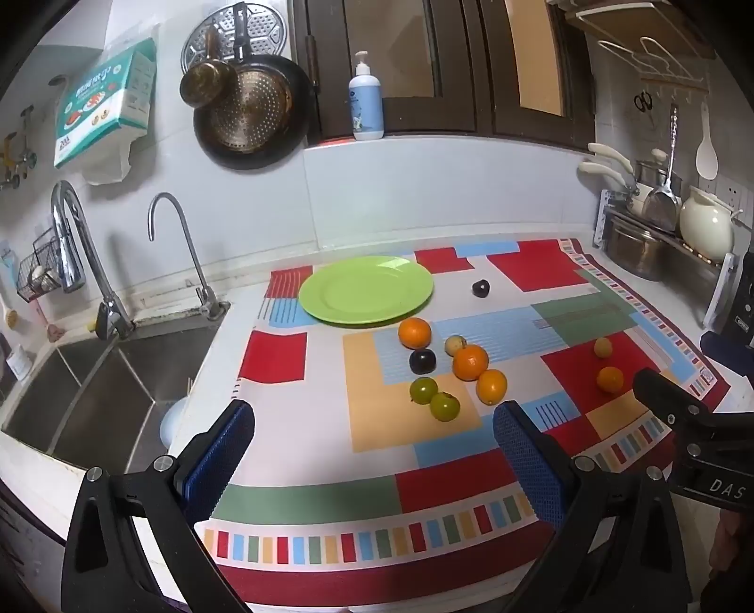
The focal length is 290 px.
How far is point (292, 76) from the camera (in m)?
0.34
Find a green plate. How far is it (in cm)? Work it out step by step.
Pixel: (370, 288)
Opposite edges: (299, 301), (432, 279)
Size in pixels = √((432 - 299)² + (301 - 279)²) = 135 px
Actual size ≈ 21.9 cm
Distance = focal length · actual size / size in pixels = 290 · 21.9 / 135 = 47.0 cm
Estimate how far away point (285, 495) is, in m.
0.21
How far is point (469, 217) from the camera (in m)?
0.57
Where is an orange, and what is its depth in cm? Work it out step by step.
Pixel: (470, 360)
Opposite edges: (456, 376), (483, 348)
Size in pixels = √((483 - 456)² + (376 - 348)²) = 39 px
Actual size ≈ 4.2 cm
Distance = focal length · actual size / size in pixels = 290 · 4.2 / 39 = 31.2 cm
